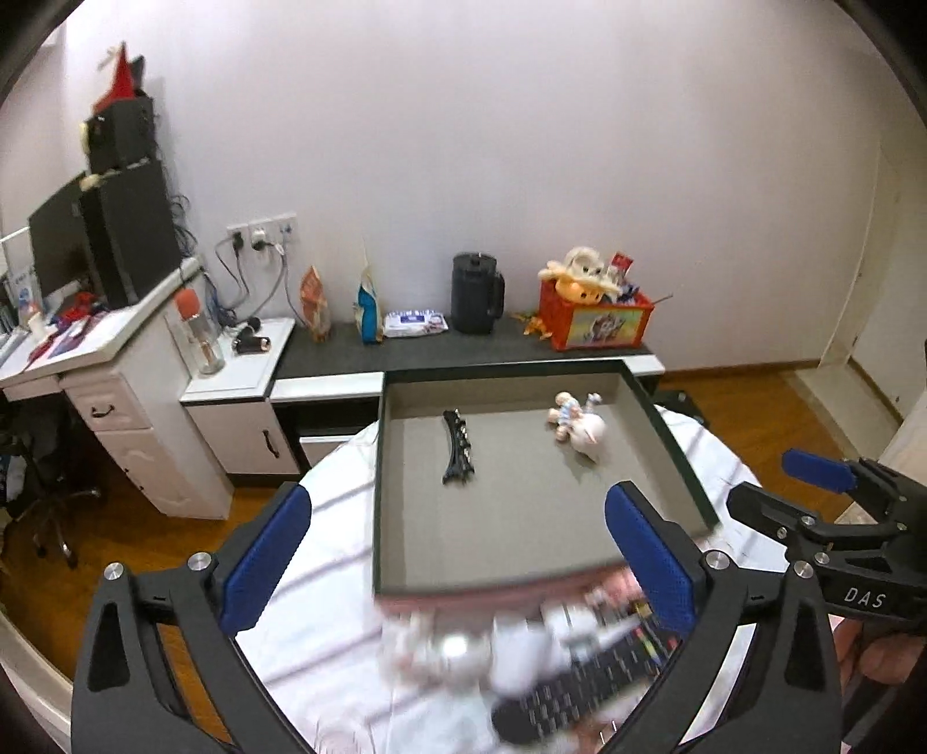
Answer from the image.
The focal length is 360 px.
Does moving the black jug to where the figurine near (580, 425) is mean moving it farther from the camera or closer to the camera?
closer
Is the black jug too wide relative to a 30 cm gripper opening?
No.
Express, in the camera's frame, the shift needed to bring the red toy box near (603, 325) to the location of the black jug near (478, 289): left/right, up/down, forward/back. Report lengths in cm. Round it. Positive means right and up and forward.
-39, +9, -2
